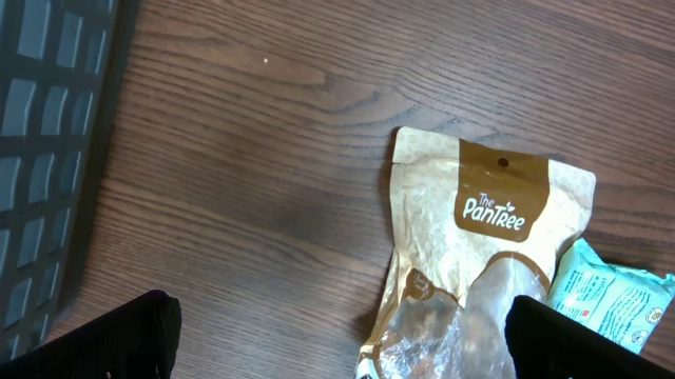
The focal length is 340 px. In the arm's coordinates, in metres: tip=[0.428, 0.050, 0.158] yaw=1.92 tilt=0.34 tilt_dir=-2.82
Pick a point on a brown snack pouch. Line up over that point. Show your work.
Brown snack pouch: pixel (490, 205)
Where the gripper would land: (335, 210)
Offset right in the image ≈ 0.103 m
Offset up in the image ≈ 0.009 m
Image right, in the arm's axes = (cos(yaw), sin(yaw)) = (cos(1.92), sin(1.92)) = (-0.342, 0.940)
Image up, in the arm's axes = (-sin(yaw), cos(yaw)) = (-0.940, -0.342)
Move = offset right × image right + offset up × image up = 0.103 × (-0.342, 0.940) + 0.009 × (-0.940, -0.342) = (-0.044, 0.094) m
Goal = tip + move = (0.428, 0.050) + (-0.044, 0.094) = (0.384, 0.144) m
Length of the move = √((-0.044)² + 0.094²) = 0.104 m
Lined up to begin with (within 0.02 m)? 0.104 ≥ 0.02, so no
